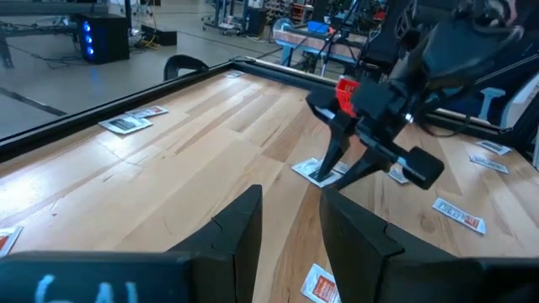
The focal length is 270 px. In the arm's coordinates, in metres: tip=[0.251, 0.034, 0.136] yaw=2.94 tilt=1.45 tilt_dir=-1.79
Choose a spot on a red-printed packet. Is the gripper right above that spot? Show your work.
Red-printed packet: at (318, 289)
Going straight down, the gripper lands: below the image
Offset right in the image ≈ 0.058 m
Offset up in the image ≈ 0.070 m
Image right, in the arm's axes = (cos(yaw), sin(yaw)) = (cos(2.94), sin(2.94)) = (-0.980, 0.200)
Image up, in the arm's axes = (-sin(yaw), cos(yaw)) = (-0.200, -0.980)
Move = offset right · image right + offset up · image up = 0.058 · (-0.980, 0.200) + 0.070 · (-0.200, -0.980) = (-0.071, -0.057) m
New position = tip + move = (0.251, 0.034) + (-0.071, -0.057) = (0.180, -0.023) m
Length of the move = √((-0.071)² + (-0.057)²) = 0.091 m
Lined up (within 0.02 m)? 0.091 ≥ 0.02, so no
